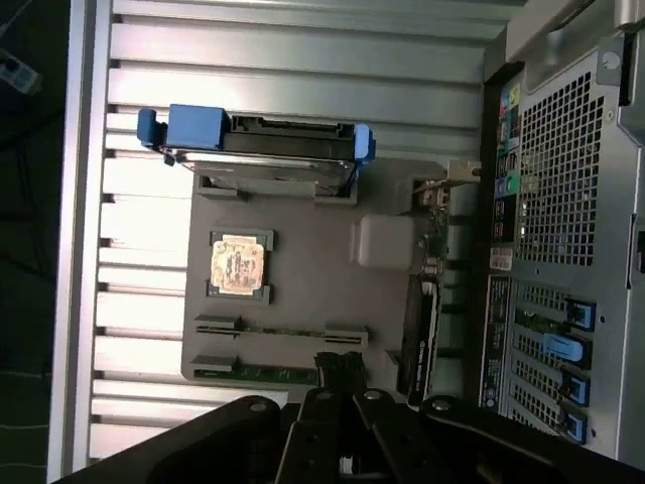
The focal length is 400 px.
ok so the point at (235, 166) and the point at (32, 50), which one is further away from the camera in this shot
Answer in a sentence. Between the point at (235, 166) and the point at (32, 50), the greater distance from the camera belongs to the point at (32, 50).
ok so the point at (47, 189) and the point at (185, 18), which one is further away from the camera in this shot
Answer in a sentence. Between the point at (47, 189) and the point at (185, 18), the greater distance from the camera belongs to the point at (47, 189).
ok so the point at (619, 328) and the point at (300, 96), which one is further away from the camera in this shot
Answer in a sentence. Between the point at (619, 328) and the point at (300, 96), the greater distance from the camera belongs to the point at (300, 96).
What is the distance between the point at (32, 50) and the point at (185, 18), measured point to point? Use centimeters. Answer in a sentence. In the real scene, the point at (32, 50) and the point at (185, 18) are separated by 121.1 centimeters, point to point.
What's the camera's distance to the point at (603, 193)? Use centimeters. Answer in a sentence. As far as I can tell, the point at (603, 193) is 20.6 centimeters from the camera.
